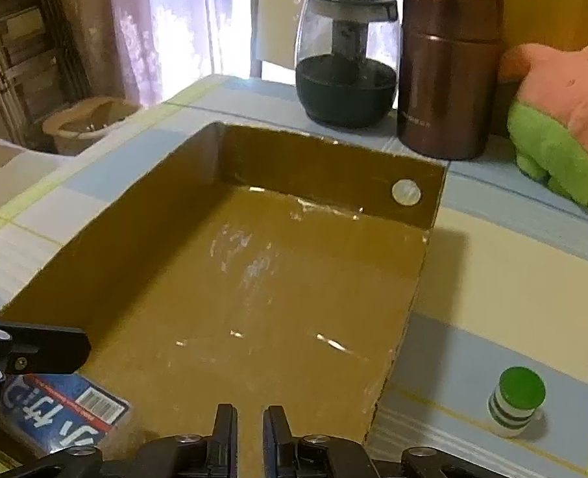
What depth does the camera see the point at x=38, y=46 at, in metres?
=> From the viewpoint of this photo, the point at x=38, y=46 is 1.89 m away.
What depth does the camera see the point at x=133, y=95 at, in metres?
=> From the viewpoint of this photo, the point at x=133, y=95 is 1.97 m away.
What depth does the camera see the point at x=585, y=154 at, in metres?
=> From the viewpoint of this photo, the point at x=585, y=154 is 0.41 m away.
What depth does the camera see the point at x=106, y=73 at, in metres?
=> From the viewpoint of this photo, the point at x=106, y=73 is 1.99 m away.
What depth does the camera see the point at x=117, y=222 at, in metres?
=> From the viewpoint of this photo, the point at x=117, y=222 is 0.34 m away.
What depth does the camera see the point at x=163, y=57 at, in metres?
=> From the viewpoint of this photo, the point at x=163, y=57 is 1.78 m away.
